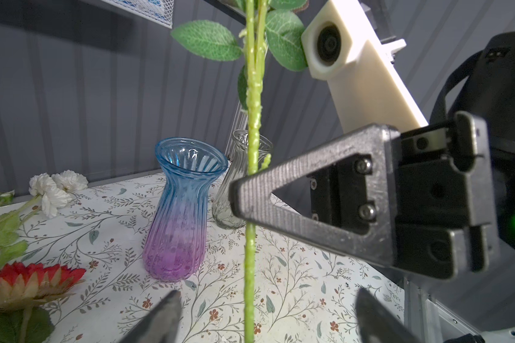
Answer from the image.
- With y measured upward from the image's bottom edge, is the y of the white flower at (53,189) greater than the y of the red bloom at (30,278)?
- yes
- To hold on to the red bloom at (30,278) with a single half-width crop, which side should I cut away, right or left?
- right
